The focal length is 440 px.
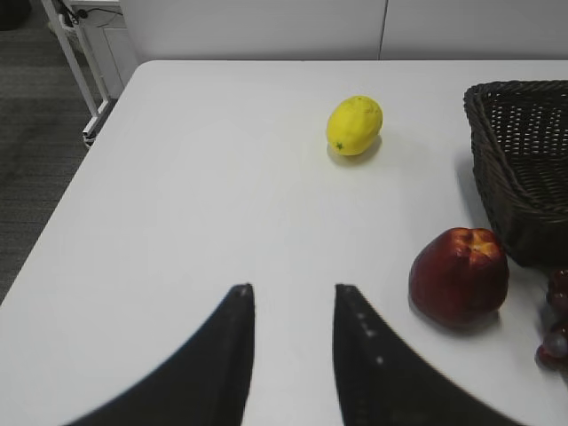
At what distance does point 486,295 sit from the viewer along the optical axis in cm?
32.1

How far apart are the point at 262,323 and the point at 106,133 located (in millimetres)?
345

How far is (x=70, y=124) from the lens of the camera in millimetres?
1652

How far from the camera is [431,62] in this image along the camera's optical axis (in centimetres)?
63.6

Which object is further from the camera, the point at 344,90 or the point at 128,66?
the point at 128,66

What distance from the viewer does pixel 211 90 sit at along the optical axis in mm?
620

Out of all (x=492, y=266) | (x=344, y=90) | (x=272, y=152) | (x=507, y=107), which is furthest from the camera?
(x=344, y=90)

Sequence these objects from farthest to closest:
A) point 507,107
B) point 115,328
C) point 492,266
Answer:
1. point 507,107
2. point 115,328
3. point 492,266

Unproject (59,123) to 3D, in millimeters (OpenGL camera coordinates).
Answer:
(-847, 281, -1658)

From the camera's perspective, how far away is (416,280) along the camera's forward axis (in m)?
0.355

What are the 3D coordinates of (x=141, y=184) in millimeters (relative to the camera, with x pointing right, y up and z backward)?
(-163, 16, -500)

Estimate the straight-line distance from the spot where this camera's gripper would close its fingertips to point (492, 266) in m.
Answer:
0.245

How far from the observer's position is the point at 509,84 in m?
0.448

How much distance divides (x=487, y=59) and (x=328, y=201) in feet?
1.241

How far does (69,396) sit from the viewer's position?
13.69 inches

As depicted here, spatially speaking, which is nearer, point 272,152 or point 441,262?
point 441,262

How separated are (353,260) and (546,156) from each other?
0.827 ft

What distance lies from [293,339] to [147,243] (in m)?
0.179

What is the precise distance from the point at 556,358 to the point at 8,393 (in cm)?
42.4

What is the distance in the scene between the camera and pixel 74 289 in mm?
411

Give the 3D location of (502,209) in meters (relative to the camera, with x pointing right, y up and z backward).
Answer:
(0.184, -0.009, -0.370)

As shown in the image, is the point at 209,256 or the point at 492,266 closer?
the point at 492,266

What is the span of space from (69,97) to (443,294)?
5.926 feet

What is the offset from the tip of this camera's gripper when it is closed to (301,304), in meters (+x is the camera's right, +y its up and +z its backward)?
(0.012, -0.058, -0.265)

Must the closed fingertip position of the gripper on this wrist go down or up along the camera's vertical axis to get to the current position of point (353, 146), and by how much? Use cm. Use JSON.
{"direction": "up", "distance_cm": 9.2}

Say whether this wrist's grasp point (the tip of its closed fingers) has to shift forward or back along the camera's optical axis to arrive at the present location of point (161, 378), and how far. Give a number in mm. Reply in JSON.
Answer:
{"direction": "back", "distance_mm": 47}

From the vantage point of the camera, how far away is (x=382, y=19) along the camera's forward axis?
0.624 metres
